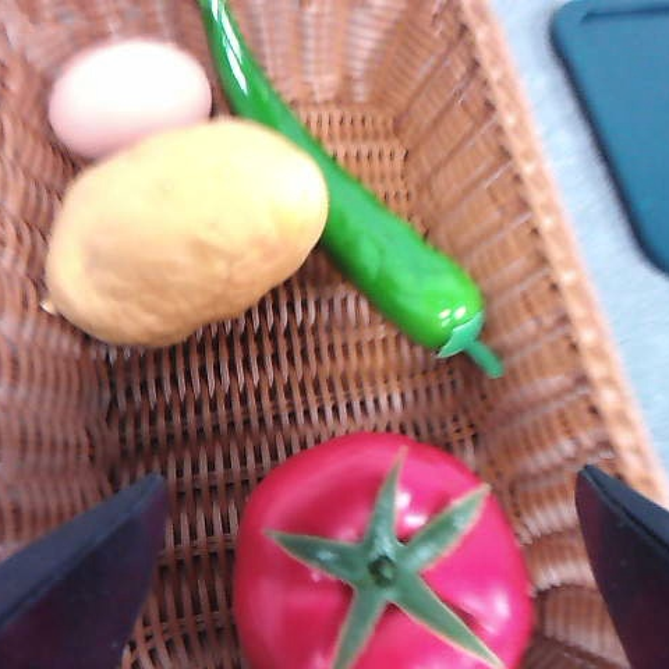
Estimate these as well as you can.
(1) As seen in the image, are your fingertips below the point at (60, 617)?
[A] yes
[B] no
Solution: [B] no
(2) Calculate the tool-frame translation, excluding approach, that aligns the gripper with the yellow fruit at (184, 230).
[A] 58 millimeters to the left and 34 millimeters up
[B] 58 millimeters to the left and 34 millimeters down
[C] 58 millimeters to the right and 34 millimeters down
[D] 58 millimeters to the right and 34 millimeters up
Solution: [A] 58 millimeters to the left and 34 millimeters up
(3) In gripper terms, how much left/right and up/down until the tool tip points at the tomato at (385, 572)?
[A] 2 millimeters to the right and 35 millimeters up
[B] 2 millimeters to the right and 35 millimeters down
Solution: [B] 2 millimeters to the right and 35 millimeters down
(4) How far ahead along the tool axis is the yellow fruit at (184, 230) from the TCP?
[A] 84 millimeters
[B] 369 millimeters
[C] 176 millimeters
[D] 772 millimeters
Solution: [A] 84 millimeters
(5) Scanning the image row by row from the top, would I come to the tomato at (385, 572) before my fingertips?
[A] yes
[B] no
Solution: [B] no
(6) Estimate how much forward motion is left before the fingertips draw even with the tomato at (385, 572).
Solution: 17 millimeters
